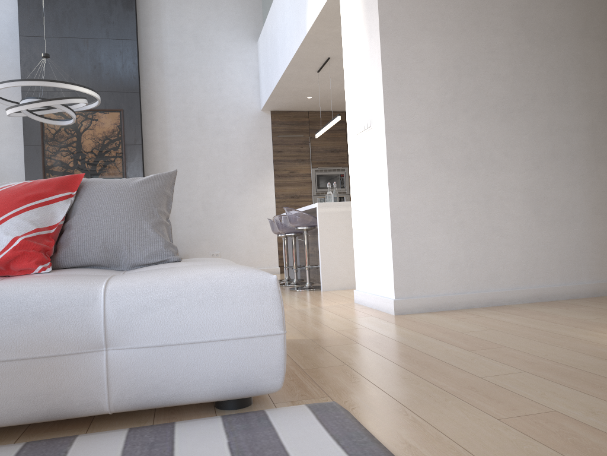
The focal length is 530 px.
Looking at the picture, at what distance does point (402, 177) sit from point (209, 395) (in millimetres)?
2203

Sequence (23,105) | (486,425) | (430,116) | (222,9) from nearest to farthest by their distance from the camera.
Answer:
(486,425) < (430,116) < (23,105) < (222,9)

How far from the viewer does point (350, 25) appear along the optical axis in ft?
12.8

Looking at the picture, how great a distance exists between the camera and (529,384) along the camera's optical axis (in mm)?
1697

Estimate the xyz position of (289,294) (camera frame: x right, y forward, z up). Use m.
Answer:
(-0.13, 4.93, -0.62)

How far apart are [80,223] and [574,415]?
1821 millimetres

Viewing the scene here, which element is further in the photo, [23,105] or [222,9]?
[222,9]

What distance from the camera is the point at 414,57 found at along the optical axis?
3400 mm

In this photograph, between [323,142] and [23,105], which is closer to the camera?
[23,105]

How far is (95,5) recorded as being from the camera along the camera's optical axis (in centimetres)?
723

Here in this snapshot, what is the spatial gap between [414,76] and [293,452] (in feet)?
8.99

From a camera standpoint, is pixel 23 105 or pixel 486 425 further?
pixel 23 105

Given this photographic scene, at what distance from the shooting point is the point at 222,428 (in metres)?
1.41

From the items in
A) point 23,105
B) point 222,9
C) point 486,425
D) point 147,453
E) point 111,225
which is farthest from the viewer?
point 222,9

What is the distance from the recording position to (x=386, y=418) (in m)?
1.46

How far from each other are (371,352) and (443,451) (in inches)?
41.8

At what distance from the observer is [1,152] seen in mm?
7192

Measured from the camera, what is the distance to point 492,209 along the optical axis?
3.49 metres

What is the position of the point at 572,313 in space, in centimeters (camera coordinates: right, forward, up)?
(154, 302, -49)

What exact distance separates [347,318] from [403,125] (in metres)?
1.28

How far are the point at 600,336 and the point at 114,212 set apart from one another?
2.18 metres

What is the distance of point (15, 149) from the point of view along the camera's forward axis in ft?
23.7

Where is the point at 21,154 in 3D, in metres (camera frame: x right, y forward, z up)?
(-3.89, 7.25, 1.02)
